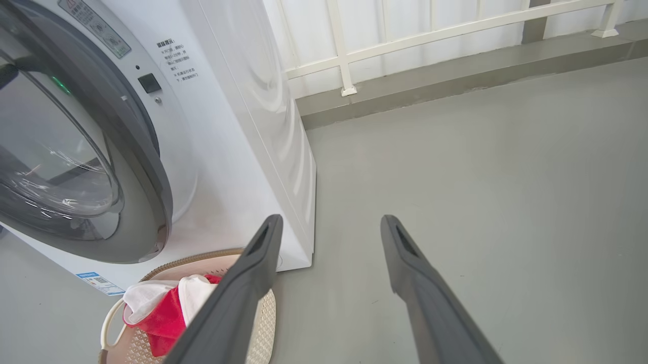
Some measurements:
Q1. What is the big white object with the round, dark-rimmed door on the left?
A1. It is a front-loading washing machine.

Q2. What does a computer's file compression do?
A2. It encodes a file's data more compactly so that it takes up less storage space.

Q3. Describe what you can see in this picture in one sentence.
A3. A white front-loading washing machine with its door open stands on a grey floor, with a basket of red and white fabric in front of it and a white railing behind.

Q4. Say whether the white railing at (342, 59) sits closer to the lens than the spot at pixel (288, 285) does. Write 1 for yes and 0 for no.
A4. 0

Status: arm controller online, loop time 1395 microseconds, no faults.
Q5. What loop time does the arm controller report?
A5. 1395 microseconds

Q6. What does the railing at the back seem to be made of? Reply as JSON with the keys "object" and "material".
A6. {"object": "railing", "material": "painted metal"}

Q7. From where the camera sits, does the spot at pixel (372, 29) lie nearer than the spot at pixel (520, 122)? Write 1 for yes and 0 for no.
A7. 0

